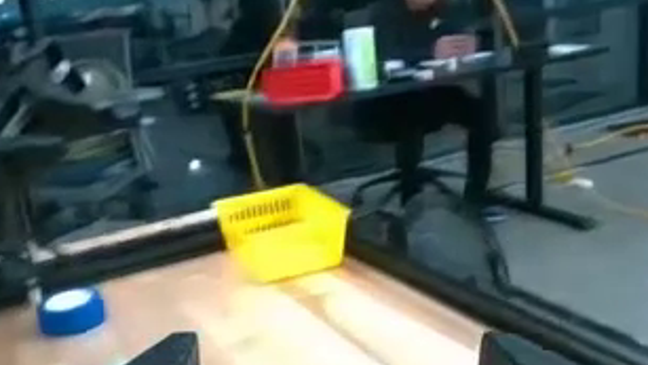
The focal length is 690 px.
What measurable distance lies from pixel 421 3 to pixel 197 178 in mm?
1623

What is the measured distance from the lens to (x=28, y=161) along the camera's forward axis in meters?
0.54

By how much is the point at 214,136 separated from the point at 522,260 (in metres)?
1.91

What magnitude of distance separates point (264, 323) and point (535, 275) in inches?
92.46

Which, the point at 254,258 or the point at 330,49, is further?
the point at 330,49

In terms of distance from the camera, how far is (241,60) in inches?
158.18

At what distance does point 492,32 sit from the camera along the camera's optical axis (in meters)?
3.65

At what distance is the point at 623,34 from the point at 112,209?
13.259ft

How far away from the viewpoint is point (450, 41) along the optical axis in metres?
3.06

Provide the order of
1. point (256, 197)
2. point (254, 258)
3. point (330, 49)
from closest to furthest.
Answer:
point (254, 258)
point (256, 197)
point (330, 49)

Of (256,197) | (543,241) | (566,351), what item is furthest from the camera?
(543,241)

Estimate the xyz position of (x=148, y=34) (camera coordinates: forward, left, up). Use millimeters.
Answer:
(3758, 958, 798)

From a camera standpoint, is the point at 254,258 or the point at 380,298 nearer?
the point at 380,298

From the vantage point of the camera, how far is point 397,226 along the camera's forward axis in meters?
0.76

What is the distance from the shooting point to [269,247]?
0.67 meters

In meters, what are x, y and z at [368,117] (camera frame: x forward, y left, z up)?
(3.145, -0.195, 0.289)

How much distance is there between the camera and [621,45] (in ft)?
17.58

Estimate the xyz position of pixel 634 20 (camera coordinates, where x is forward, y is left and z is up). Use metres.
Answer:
(5.405, -2.335, 1.214)

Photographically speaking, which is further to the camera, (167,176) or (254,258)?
(167,176)

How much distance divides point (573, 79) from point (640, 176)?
1.50m

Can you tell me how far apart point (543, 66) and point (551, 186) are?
854 millimetres

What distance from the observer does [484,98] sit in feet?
10.57

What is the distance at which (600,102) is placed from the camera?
17.350 ft
